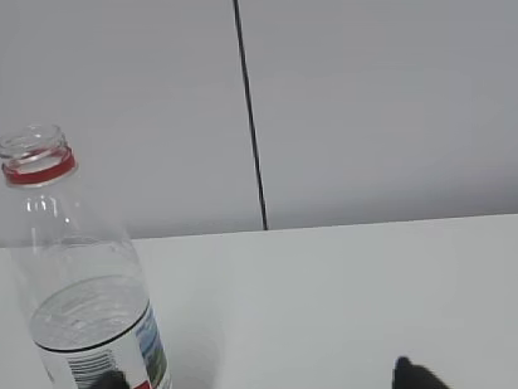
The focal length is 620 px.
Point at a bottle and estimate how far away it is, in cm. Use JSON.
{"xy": [93, 324], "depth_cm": 31.6}
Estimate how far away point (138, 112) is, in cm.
59.4
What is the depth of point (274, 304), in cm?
52.1
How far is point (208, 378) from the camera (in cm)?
45.8
